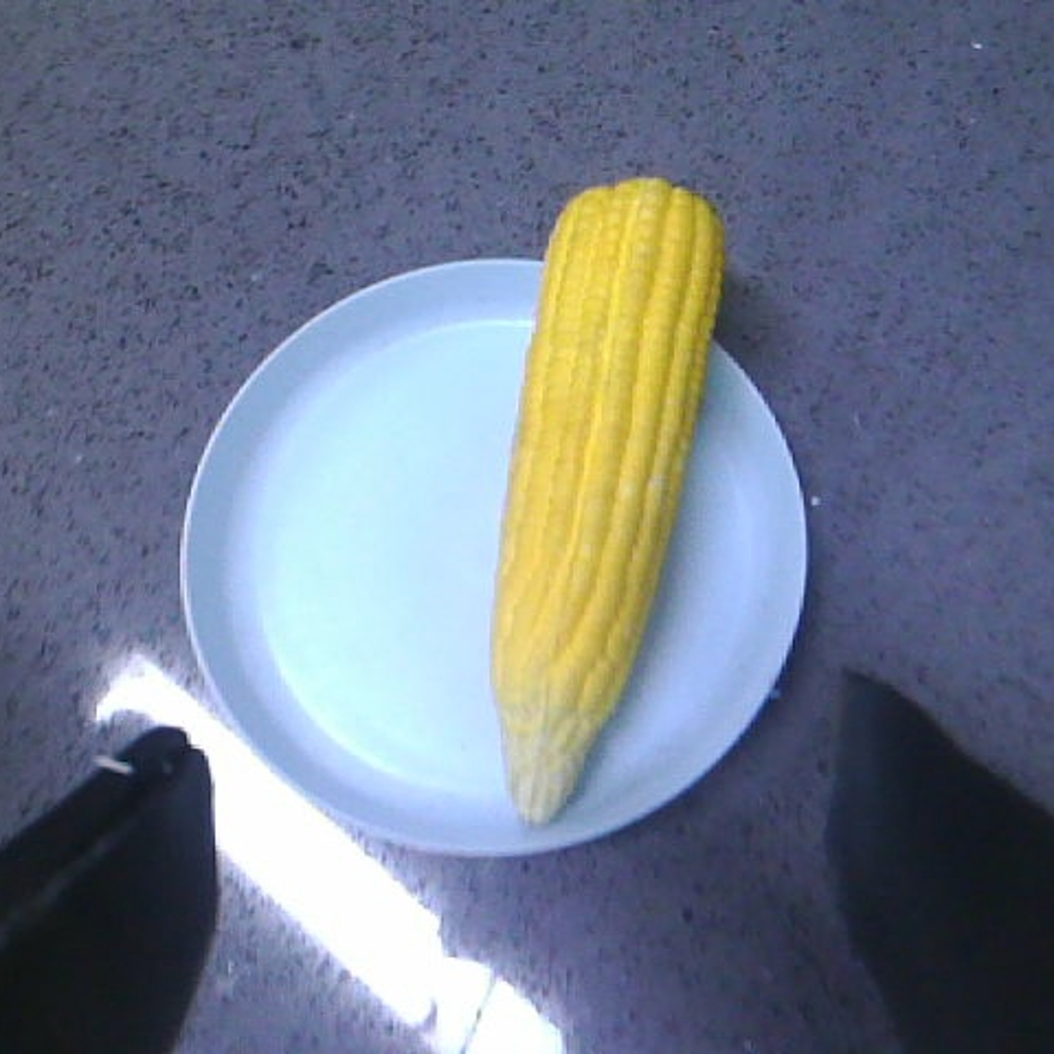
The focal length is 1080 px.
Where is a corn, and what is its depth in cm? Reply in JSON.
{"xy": [633, 268], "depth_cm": 29.0}
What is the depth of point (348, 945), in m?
0.309
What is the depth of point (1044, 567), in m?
0.326
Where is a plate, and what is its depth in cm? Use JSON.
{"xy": [341, 536], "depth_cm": 34.0}
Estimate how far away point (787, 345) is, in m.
0.352
